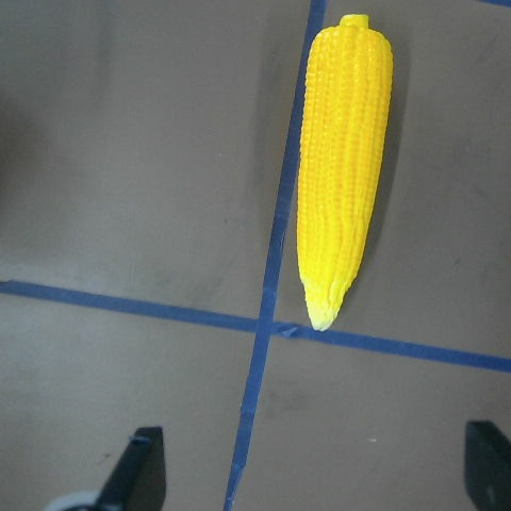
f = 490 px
<question>Which direction, left or right, aligns the end effector with the corn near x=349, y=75?</question>
<answer>right</answer>
<question>How far is the corn beyond where the jaws currently end, along the gripper axis? (in centimeters)</question>
<answer>13.2 cm</answer>
